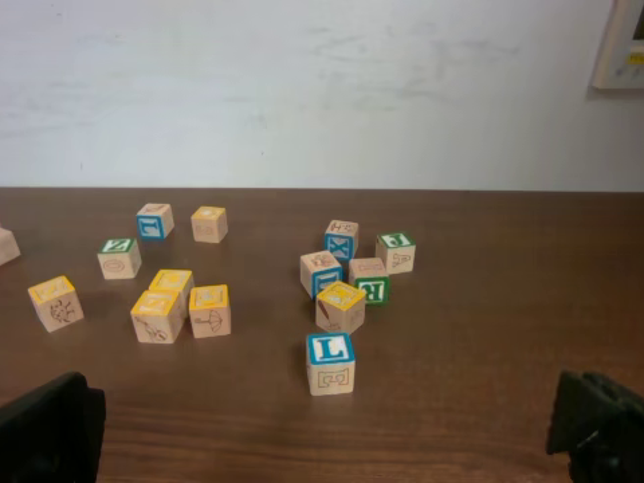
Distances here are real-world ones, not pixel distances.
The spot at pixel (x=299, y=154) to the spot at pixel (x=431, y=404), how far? ~0.40 metres.
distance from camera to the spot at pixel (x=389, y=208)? ~0.58 metres.
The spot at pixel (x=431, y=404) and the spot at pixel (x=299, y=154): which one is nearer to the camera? The spot at pixel (x=431, y=404).
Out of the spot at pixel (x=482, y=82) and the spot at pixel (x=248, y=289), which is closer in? The spot at pixel (x=248, y=289).
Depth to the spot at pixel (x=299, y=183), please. ~0.63 metres.
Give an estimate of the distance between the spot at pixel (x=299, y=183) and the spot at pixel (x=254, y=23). ~0.22 metres.
